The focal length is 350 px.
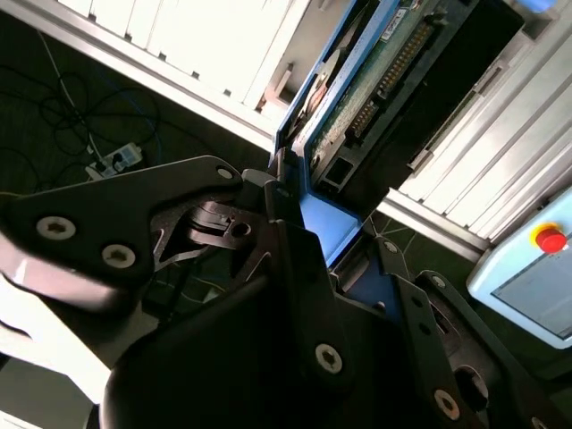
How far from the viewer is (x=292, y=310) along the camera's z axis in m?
0.073

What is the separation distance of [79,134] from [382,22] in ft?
4.740

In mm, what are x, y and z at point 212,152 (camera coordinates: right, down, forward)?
(-274, -227, 1333)

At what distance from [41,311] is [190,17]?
380 mm

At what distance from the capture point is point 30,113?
1279 millimetres

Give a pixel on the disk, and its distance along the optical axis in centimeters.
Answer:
[374,80], 12.1 centimeters

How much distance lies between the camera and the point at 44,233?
2.55 inches

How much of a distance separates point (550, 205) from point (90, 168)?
4.763ft

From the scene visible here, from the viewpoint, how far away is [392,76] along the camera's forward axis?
0.116 m

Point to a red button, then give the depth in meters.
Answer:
(550,240), 0.419 meters

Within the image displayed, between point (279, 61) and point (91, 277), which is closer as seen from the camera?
point (91, 277)

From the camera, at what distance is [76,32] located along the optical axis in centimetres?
37.9

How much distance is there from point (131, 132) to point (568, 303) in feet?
4.377

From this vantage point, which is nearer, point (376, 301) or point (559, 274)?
point (376, 301)

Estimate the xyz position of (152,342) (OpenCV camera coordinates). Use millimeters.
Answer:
(-23, 23, 61)

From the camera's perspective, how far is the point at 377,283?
0.362 feet

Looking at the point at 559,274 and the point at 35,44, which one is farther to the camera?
the point at 35,44

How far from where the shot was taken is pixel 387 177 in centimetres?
12.8

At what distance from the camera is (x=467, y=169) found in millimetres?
437
